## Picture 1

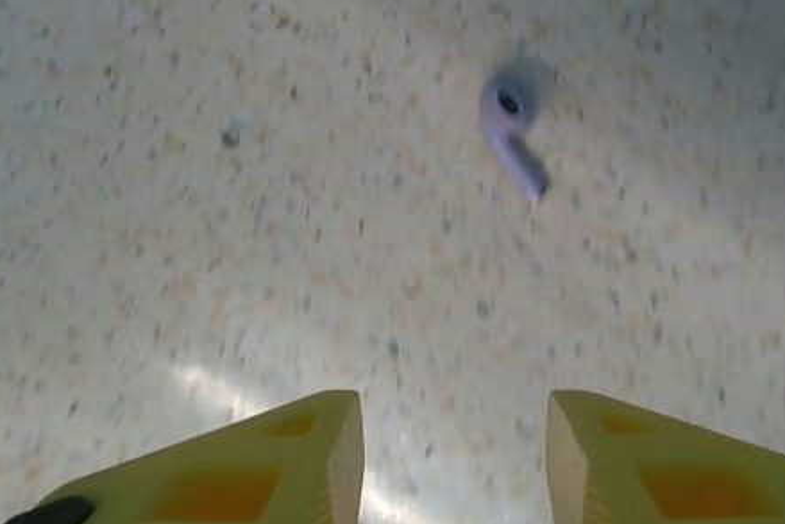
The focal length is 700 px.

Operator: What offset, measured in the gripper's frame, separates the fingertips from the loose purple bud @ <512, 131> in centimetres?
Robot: right: 1.5 cm, then up: 0.3 cm, then forward: 9.1 cm
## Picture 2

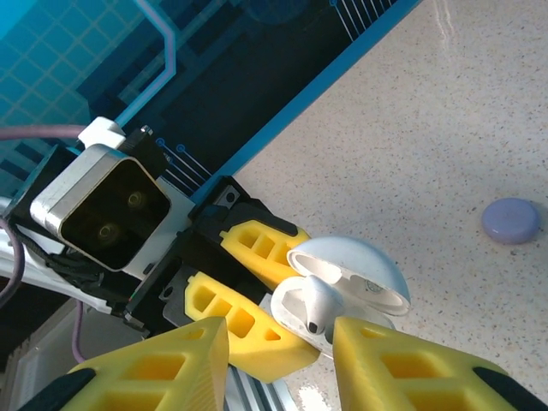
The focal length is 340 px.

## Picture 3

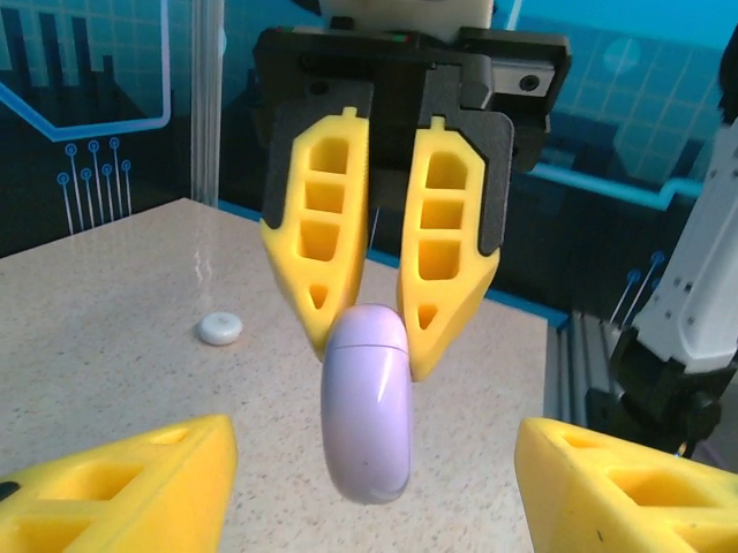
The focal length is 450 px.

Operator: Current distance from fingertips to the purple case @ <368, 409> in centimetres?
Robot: 0.6 cm
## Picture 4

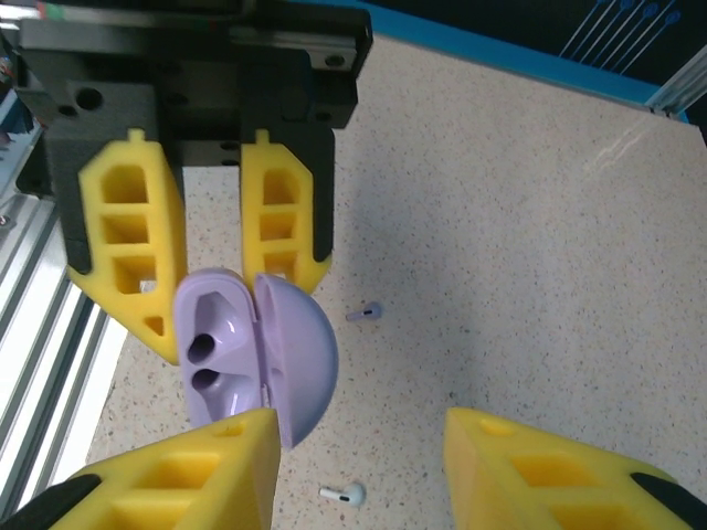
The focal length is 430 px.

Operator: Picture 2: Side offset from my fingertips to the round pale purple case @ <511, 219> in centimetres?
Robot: right: 23.3 cm
